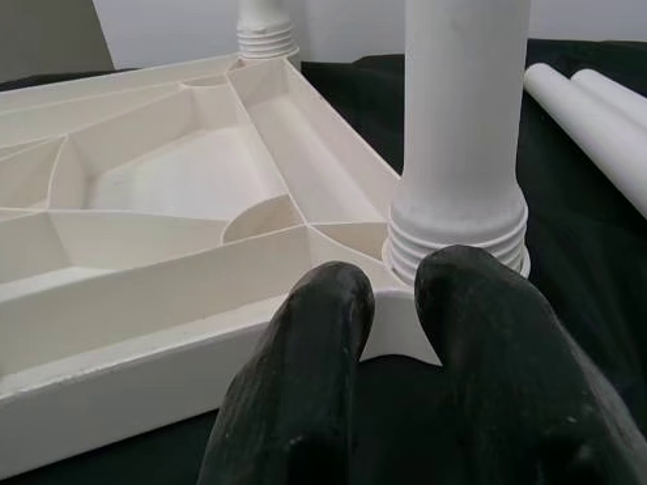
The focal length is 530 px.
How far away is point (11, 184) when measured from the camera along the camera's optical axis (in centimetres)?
29.8

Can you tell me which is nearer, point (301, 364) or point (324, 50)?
point (301, 364)

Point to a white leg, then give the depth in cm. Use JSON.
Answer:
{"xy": [463, 85], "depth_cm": 14.1}

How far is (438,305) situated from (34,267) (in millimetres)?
218

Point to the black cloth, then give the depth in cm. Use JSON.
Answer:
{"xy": [639, 347], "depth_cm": 18.1}

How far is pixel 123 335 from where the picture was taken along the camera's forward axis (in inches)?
7.89

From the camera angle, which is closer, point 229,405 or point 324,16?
point 229,405

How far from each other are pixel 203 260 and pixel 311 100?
0.202 m

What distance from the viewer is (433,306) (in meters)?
0.089

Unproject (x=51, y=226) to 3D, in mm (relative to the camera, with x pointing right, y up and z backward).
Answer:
(-120, 7, -239)

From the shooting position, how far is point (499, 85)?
14.1cm

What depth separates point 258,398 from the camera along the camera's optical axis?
0.210ft

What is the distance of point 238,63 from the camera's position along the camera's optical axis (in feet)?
1.390

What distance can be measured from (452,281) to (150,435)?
0.436 feet

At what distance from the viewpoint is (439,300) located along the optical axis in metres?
0.087

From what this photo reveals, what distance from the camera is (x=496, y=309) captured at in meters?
0.071

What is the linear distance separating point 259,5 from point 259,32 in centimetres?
2.1

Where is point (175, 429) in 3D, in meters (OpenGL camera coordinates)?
(-0.048, -0.061, -0.178)

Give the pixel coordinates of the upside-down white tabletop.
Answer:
(131,307)

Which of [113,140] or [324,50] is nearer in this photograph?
[113,140]
